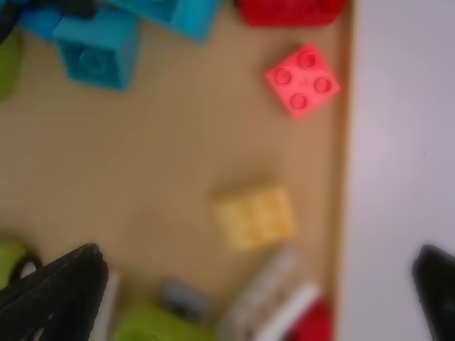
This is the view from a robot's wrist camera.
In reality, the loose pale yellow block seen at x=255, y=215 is 46 mm wide.
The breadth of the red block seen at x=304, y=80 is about 33 mm.
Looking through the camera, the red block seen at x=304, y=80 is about 181 mm away.
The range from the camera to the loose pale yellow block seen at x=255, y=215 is 195 mm.
